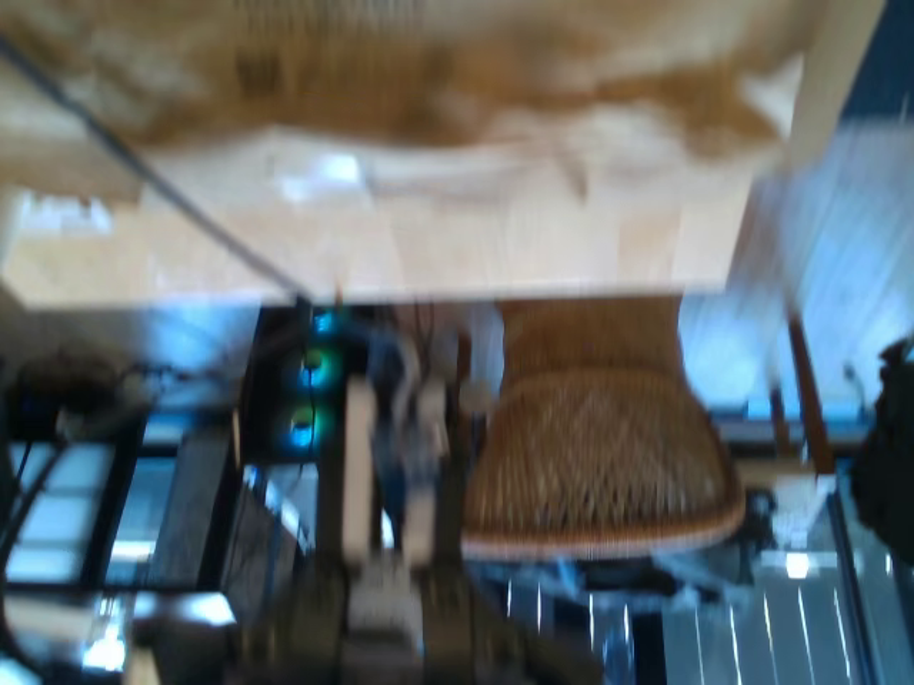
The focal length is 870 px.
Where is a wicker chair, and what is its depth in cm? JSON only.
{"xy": [599, 443], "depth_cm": 146.6}
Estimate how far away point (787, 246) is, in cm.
174.9
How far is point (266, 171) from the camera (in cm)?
51.6
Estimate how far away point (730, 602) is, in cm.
194.7
